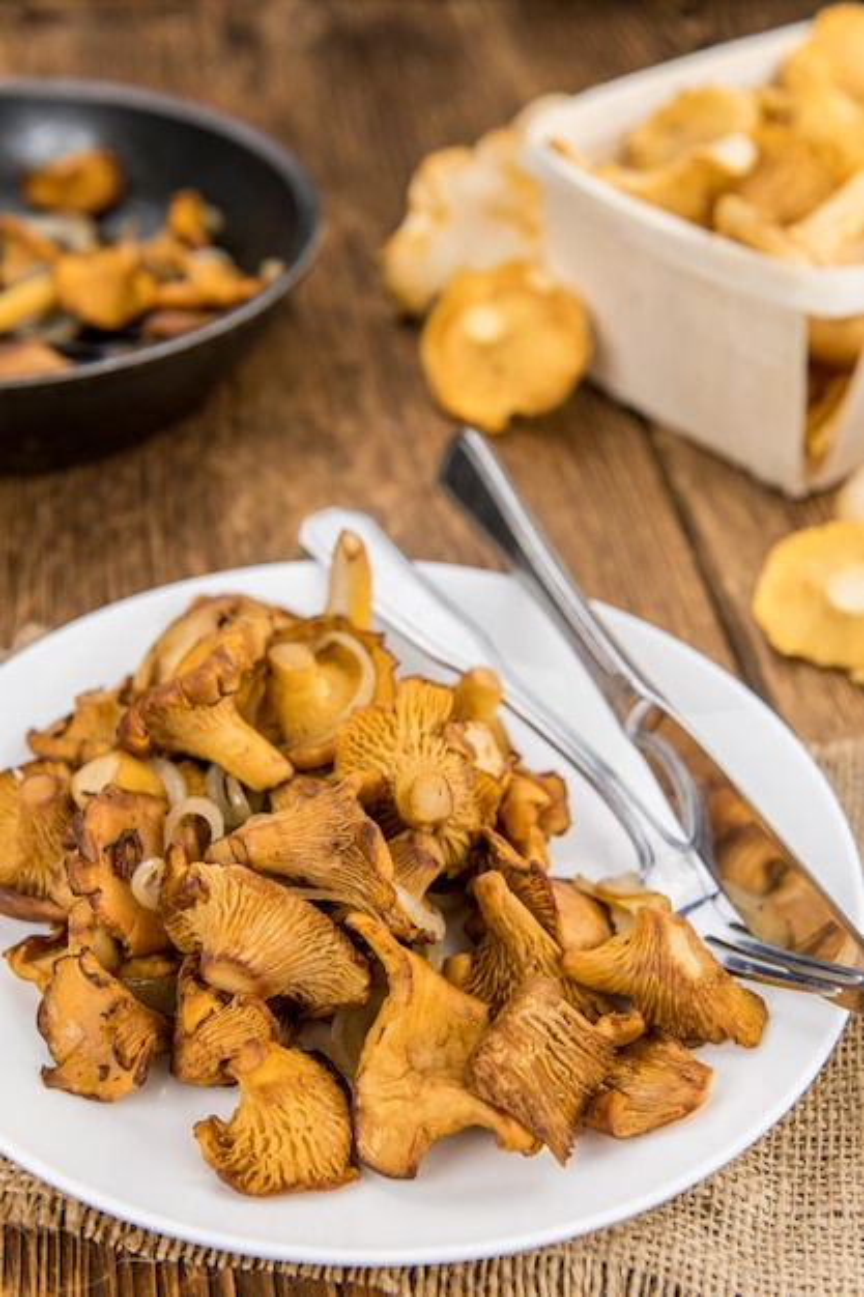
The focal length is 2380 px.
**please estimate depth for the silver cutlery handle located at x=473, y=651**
Approx. 467 millimetres

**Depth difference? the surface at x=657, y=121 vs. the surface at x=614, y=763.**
Approx. 158 millimetres

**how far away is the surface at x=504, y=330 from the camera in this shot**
Approx. 605 millimetres

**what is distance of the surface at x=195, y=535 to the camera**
Approx. 585 millimetres

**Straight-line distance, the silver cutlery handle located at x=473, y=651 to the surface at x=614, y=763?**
Approx. 35 millimetres

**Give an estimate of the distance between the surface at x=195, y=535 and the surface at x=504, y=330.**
Approx. 95 millimetres

